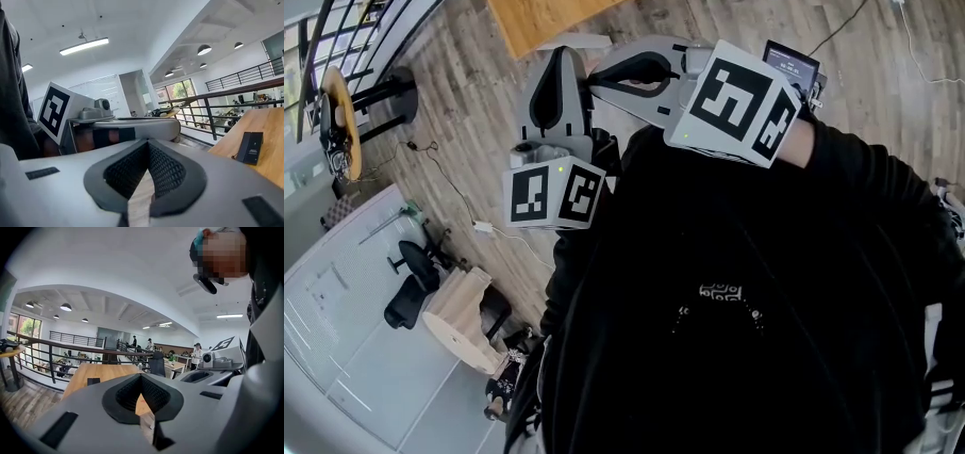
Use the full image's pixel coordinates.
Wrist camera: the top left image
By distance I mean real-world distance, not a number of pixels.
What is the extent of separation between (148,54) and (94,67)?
1864mm

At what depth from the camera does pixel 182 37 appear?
1.425m

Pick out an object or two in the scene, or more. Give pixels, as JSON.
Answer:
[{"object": "flat black box", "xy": [248, 147]}]

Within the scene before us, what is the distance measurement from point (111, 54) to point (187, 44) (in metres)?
3.789

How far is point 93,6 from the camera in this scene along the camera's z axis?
1413 millimetres

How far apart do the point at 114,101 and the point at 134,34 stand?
2386 mm

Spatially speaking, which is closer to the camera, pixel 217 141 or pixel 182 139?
pixel 217 141

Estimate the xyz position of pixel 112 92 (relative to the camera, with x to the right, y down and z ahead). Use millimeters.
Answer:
(-957, -639, 3131)

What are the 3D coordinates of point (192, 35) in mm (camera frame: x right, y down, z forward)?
(2307, -3456, 3315)

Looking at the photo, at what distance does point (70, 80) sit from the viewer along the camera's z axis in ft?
9.271

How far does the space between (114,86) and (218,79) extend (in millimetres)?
6872

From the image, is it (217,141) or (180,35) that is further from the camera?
(217,141)

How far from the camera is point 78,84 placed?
9.465 ft

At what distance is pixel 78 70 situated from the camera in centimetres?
284.3

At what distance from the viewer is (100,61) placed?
2.957 metres

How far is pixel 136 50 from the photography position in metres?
3.139

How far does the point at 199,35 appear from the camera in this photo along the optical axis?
10.929 ft
